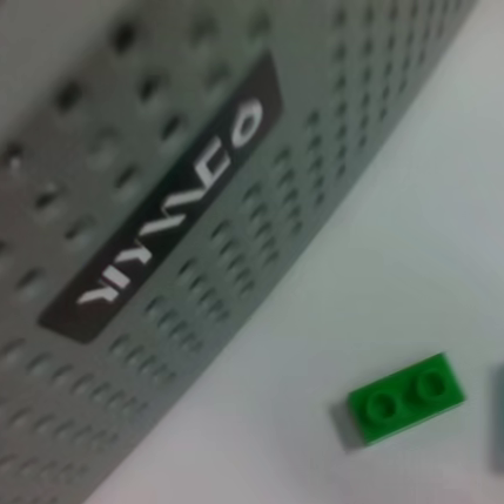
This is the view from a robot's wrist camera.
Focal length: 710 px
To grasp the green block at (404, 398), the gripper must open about 1.5 centimeters.
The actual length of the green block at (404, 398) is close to 3.2 centimeters.
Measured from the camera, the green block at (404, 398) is 20.8 centimeters away.
